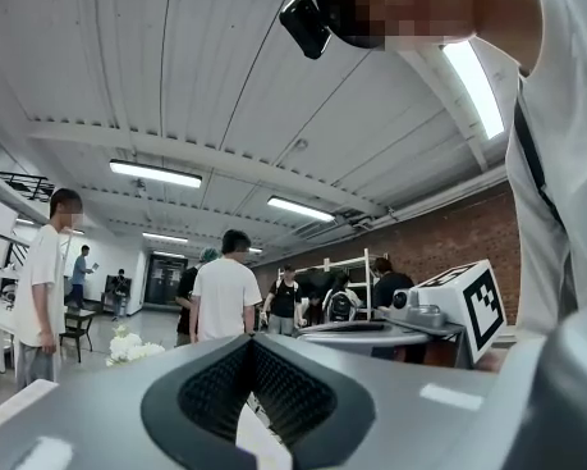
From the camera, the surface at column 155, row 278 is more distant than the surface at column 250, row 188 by 1.21 m.
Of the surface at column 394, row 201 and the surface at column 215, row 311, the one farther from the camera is the surface at column 394, row 201.
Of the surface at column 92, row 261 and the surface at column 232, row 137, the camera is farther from the surface at column 92, row 261.
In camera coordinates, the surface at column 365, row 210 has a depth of 3.65 m.
